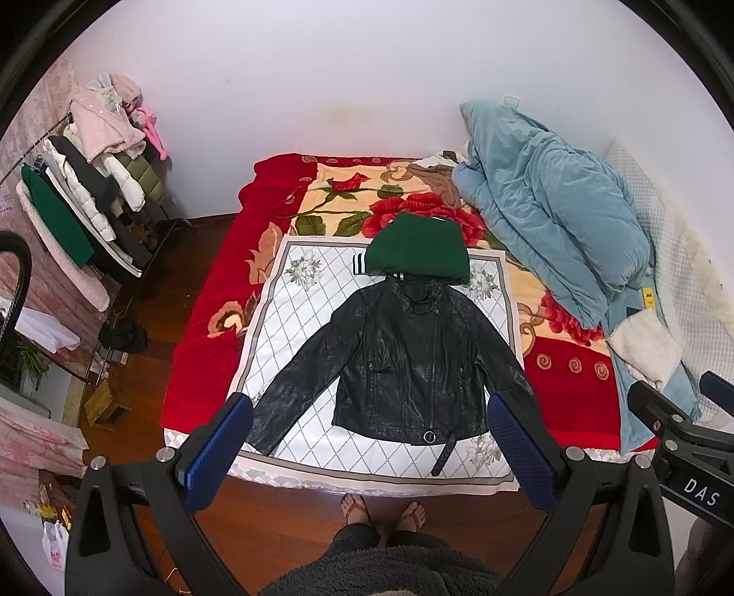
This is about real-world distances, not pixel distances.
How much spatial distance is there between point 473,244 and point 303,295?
0.595 m

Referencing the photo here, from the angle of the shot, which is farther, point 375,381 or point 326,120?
point 326,120

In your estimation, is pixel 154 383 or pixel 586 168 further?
pixel 154 383

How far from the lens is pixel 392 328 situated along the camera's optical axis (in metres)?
0.734

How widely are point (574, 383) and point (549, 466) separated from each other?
789 mm

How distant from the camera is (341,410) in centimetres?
62.4

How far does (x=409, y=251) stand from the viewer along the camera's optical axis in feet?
2.663

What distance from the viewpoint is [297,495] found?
880mm

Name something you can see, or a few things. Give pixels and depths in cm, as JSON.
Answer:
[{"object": "bed", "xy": [202, 349], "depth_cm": 75.6}, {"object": "quilted white mat", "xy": [294, 317], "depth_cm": 79.4}]

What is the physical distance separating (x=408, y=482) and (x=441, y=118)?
1363 millimetres

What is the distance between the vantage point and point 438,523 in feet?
2.605

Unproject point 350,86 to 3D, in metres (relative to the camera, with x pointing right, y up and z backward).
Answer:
(-0.061, 0.973, -0.940)

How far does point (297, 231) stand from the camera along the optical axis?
0.983m

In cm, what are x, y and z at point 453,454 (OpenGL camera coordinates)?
(20.3, -33.0, -55.4)

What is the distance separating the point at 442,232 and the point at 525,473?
86.5 cm

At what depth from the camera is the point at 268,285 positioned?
0.858m

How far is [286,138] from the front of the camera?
46.99 inches
